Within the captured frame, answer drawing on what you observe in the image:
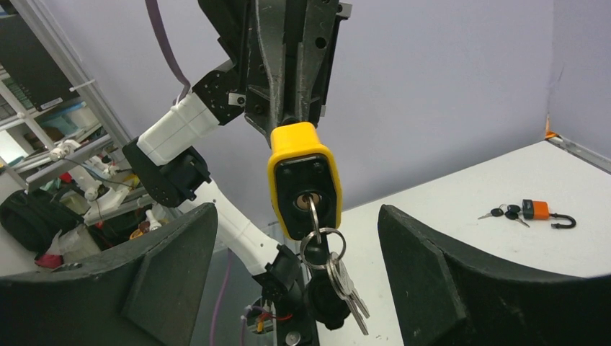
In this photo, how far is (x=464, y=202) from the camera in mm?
747

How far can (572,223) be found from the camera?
60.5 cm

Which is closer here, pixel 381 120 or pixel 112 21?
pixel 112 21

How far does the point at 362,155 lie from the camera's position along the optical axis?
2.755 feet

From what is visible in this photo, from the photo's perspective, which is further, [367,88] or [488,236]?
[367,88]

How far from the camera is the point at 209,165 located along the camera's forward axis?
0.81 metres

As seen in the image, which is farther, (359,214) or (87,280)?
(359,214)

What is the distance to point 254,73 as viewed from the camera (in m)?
0.23

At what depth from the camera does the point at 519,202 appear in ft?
2.27

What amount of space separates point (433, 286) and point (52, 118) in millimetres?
3230

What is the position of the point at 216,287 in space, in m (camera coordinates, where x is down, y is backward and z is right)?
(0.291, -0.787, -0.219)

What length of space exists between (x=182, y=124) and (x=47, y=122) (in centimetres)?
281.8

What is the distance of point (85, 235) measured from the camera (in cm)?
223.0

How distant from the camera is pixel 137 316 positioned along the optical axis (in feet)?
0.26

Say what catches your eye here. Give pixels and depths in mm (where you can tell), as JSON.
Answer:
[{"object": "orange padlock", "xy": [537, 208], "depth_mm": 639}, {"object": "ring", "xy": [320, 248]}, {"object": "key", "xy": [310, 204], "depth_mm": 131}]

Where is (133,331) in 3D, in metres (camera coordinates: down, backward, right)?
(0.039, -0.076, -0.042)

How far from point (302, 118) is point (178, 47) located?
1.880 ft

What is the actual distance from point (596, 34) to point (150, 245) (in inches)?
35.57
